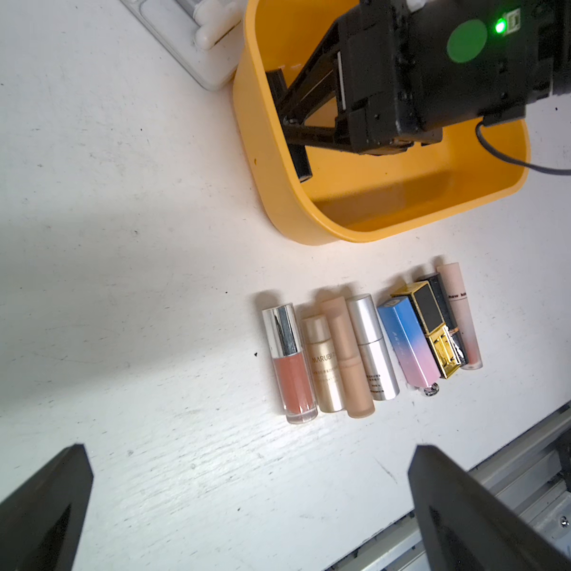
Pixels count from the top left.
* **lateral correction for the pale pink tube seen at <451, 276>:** right
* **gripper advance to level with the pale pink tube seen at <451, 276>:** 7.9 inches
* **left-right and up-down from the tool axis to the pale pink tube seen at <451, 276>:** right by 6.9 inches, down by 1.6 inches
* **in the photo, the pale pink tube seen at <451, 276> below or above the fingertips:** above
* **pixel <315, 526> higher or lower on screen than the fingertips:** lower
